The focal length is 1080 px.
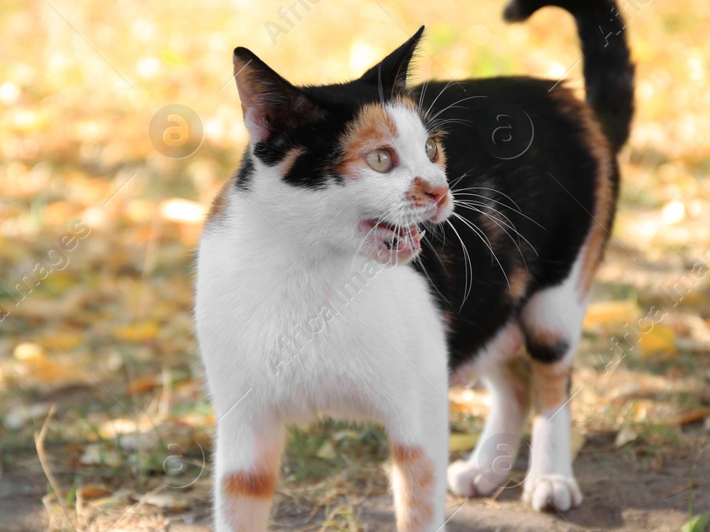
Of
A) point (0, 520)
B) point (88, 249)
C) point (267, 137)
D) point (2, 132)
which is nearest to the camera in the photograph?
point (267, 137)

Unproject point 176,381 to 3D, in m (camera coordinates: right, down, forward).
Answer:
(-0.64, 0.42, 3.89)

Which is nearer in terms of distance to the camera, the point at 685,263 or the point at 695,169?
the point at 685,263

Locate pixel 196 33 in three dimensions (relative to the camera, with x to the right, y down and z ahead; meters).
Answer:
(-1.05, -1.54, 7.21)

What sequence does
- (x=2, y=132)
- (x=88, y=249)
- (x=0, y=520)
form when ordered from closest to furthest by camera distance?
(x=0, y=520) < (x=88, y=249) < (x=2, y=132)

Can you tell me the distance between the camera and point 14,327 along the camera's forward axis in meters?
4.44

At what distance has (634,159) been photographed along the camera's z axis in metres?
5.73

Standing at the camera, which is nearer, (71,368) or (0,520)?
(0,520)

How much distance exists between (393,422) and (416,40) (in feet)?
2.82

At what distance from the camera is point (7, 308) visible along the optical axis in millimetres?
4557

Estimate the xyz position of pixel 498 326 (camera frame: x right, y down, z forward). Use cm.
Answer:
(37, 16, 283)

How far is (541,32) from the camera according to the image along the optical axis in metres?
6.75

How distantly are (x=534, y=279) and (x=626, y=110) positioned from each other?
0.71 m

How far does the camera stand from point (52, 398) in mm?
3813

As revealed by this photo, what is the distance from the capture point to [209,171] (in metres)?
5.80

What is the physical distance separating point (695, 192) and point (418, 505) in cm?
329

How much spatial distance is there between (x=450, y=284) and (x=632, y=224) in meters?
2.68

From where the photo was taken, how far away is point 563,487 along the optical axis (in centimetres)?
288

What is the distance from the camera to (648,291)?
4307mm

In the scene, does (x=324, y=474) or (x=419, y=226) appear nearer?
(x=419, y=226)

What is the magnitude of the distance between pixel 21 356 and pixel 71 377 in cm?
21

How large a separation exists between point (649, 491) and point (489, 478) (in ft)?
1.43

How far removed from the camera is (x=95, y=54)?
7.10 meters
